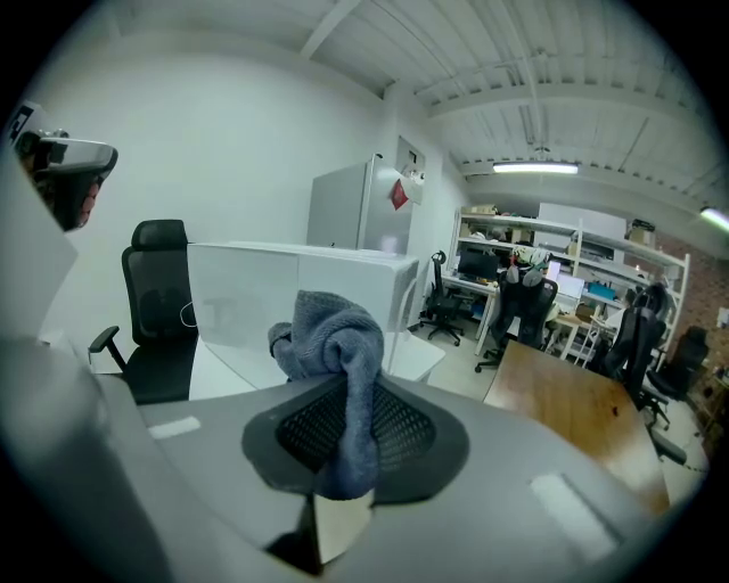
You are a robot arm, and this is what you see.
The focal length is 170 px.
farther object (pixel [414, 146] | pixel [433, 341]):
pixel [433, 341]
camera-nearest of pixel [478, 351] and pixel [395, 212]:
pixel [395, 212]
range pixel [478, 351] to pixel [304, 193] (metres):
2.39
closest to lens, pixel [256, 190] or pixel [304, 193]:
pixel [256, 190]
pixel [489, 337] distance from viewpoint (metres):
2.16
